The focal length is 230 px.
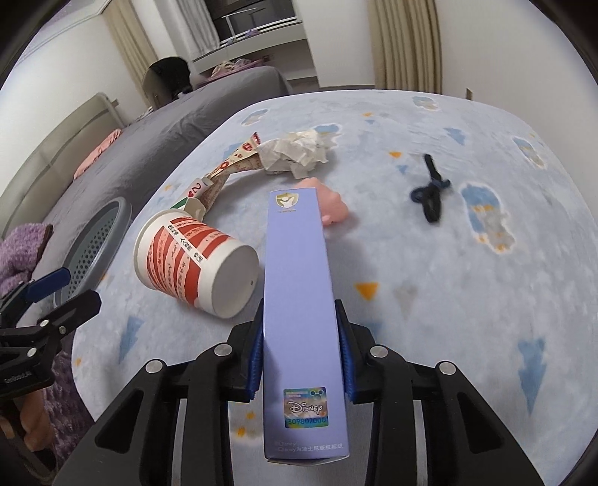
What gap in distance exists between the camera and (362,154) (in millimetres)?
245

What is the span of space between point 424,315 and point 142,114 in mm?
3084

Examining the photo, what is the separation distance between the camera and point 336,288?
0.526ft

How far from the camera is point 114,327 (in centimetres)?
18.6

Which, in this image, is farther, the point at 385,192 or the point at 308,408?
the point at 385,192

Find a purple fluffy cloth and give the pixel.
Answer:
(18, 250)

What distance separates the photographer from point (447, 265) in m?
0.15

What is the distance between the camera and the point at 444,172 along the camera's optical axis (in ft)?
0.66

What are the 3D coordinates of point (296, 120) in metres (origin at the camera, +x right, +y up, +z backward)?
(-0.006, 0.234, -0.350)

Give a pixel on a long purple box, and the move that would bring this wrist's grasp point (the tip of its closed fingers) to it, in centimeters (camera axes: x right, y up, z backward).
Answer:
(296, 261), offset (-0.3, 3.3, 1.5)

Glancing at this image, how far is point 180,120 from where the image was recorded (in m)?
0.60

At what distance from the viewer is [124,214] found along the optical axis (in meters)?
0.30

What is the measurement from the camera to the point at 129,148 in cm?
62.8

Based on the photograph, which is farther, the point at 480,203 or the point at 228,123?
the point at 228,123

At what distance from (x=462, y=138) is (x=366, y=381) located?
0.33 meters

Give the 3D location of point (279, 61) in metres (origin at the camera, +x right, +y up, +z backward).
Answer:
(-0.244, 2.219, -1.922)

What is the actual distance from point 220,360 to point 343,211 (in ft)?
0.49

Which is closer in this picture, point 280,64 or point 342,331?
point 342,331

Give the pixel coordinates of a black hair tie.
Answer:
[429,190]

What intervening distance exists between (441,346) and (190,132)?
0.83 metres

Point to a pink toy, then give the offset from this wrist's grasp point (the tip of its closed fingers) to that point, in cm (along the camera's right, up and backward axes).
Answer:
(332, 206), offset (2.5, 7.6, -5.3)
